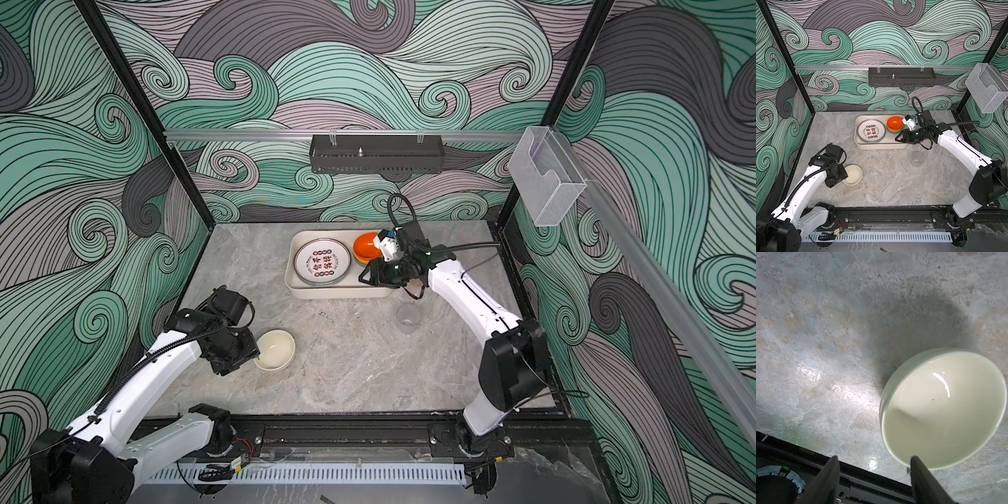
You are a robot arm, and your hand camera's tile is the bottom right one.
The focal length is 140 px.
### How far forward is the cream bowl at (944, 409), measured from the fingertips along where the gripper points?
Approximately 80 mm.

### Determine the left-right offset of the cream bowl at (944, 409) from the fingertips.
Should be 89 mm to the right.

